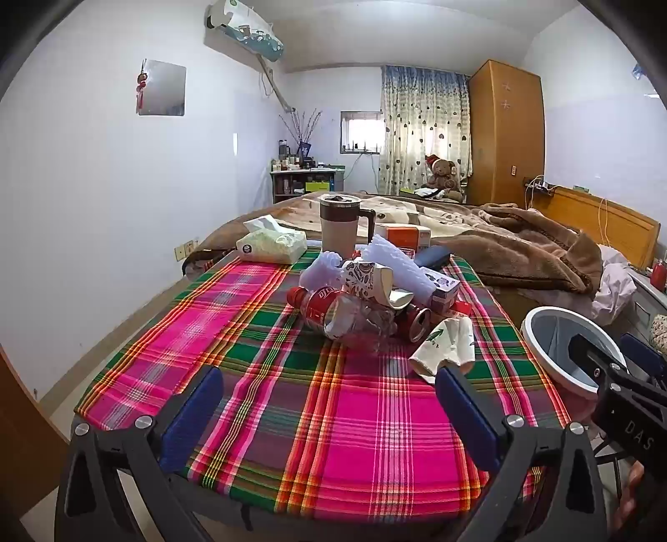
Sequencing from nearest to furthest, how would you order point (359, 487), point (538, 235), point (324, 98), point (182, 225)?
point (359, 487), point (538, 235), point (182, 225), point (324, 98)

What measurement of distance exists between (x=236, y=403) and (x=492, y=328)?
1.150 feet

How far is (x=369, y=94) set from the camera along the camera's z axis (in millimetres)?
2213

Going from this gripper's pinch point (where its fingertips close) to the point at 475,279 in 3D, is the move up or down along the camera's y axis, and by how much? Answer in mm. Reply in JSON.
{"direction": "up", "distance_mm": 60}

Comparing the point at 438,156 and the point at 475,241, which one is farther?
the point at 438,156

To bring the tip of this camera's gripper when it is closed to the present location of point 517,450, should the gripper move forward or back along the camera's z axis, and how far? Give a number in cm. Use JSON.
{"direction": "back", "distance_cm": 8.4}

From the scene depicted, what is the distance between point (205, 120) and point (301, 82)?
5.411 ft

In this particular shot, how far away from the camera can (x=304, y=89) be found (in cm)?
229.9

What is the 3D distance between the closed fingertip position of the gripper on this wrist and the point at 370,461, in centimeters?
11.2

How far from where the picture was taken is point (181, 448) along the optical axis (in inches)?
2.49

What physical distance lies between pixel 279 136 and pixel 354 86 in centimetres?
104.9

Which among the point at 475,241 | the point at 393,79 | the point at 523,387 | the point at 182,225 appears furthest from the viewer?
the point at 393,79

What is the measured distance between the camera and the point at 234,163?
1.829 metres

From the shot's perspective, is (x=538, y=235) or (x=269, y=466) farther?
(x=538, y=235)

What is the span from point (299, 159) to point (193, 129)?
148.3 cm

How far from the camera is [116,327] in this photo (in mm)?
1001

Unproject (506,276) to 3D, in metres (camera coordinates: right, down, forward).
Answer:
(0.566, -0.051, 0.685)

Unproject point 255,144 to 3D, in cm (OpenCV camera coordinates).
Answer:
(-70.7, -139.6, 205.1)

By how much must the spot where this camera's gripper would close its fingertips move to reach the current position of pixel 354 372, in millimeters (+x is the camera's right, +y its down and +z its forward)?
(26, 51, 135)

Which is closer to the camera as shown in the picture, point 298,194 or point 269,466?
point 269,466

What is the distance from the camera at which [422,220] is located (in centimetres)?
107.6

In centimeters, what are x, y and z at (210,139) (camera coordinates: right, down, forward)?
(-86.9, -111.3, 147.0)

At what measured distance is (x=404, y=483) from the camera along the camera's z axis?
0.150m

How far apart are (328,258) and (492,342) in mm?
249

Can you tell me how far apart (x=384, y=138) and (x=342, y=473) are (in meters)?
2.930

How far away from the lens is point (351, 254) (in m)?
0.557

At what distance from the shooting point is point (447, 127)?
2.155 metres
